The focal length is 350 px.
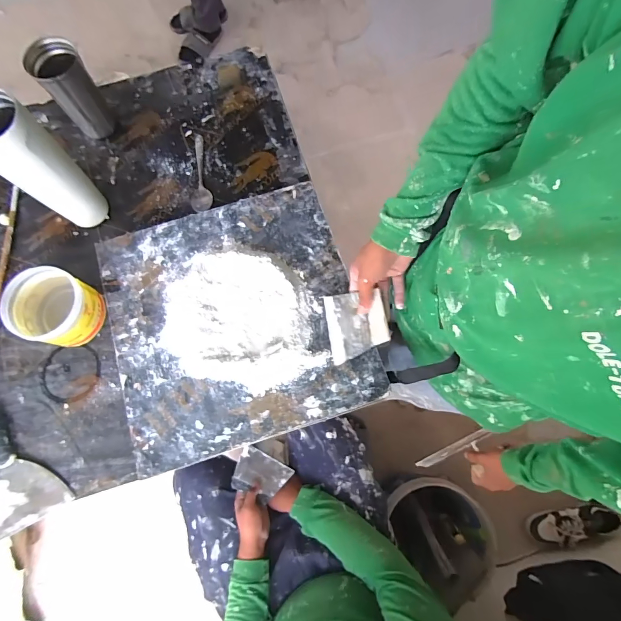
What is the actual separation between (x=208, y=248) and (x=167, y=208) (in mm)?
129

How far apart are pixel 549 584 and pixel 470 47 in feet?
6.85

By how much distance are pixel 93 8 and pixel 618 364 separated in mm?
2318

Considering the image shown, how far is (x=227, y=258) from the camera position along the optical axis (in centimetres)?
58.3

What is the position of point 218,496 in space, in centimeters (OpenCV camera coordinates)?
(-22.5, 45.5, 82.9)

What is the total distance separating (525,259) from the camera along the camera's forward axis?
0.27m

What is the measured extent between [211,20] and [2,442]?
1.98m

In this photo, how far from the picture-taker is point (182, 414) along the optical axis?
1.768ft

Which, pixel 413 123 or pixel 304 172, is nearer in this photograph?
pixel 304 172

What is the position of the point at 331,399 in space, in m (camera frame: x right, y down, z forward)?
(0.033, 0.140, 0.544)

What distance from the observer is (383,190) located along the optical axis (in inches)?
62.49

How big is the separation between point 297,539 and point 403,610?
268 millimetres

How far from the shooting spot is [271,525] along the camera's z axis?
0.83 meters

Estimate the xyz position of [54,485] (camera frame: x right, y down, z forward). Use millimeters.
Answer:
(-403, 275, 529)

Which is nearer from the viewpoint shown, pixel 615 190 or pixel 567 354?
pixel 615 190

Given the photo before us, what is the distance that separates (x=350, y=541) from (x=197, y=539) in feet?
1.20

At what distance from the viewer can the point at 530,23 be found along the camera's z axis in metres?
0.28

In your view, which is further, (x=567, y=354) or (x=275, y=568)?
(x=275, y=568)

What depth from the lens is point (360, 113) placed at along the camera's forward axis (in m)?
1.64

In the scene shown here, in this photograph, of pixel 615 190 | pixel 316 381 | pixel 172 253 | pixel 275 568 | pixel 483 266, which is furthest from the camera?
pixel 275 568

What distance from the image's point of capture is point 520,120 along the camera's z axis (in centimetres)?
39.4

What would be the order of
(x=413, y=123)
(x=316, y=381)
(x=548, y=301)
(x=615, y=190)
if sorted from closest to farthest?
(x=615, y=190) < (x=548, y=301) < (x=316, y=381) < (x=413, y=123)

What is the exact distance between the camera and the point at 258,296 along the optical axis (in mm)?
576
